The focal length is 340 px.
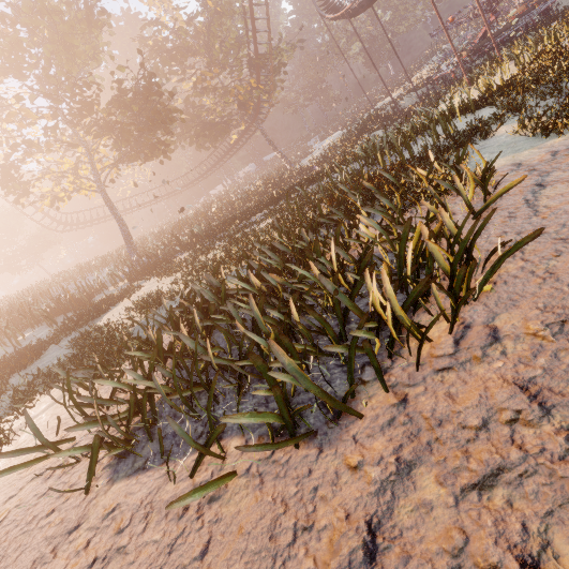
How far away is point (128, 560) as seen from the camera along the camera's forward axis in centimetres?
251

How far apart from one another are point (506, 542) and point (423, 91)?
131ft

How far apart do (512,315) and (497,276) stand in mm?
651

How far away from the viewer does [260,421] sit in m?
2.34

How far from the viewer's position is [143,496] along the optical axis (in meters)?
3.05

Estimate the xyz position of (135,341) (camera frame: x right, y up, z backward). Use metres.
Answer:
(-2.31, -0.89, -5.50)

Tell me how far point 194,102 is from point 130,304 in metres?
28.8

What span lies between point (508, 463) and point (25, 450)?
5315 mm

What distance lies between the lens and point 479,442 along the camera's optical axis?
1.89 metres

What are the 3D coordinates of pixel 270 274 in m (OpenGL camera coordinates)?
(-0.19, 0.15, -5.15)

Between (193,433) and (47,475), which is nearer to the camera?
(193,433)

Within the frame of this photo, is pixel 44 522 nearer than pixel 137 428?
Yes

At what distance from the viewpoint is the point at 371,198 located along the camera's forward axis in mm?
8414

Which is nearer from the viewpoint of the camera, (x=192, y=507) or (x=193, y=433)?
(x=192, y=507)

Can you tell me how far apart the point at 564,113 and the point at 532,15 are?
87.6 feet

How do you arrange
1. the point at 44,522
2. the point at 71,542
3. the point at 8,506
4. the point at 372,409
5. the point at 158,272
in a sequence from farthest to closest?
the point at 158,272, the point at 8,506, the point at 44,522, the point at 71,542, the point at 372,409

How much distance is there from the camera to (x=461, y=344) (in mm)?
2623

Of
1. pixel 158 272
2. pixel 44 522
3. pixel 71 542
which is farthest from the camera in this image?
pixel 158 272

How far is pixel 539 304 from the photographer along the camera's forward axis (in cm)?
253

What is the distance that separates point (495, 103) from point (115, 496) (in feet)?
47.6

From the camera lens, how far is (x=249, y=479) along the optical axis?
2.58 meters

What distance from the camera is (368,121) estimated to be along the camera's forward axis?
30464mm

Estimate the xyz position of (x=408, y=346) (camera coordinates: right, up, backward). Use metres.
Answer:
(1.03, -0.51, -2.77)
